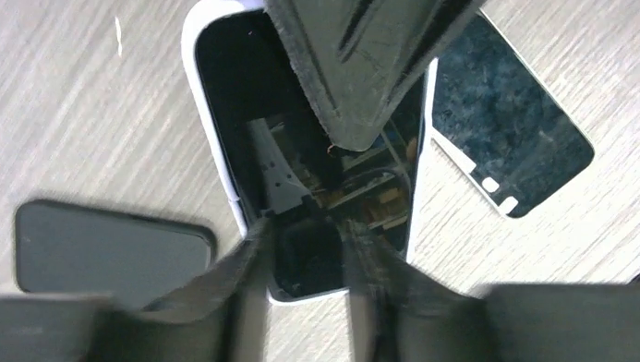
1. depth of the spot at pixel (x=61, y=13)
27.1 cm or so.
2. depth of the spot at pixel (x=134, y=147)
28.3 cm or so.
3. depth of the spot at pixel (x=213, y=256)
28.7 cm or so.
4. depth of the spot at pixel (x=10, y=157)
29.4 cm or so.
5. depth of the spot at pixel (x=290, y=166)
14.1 cm or so.
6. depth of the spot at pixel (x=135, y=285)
29.1 cm or so.
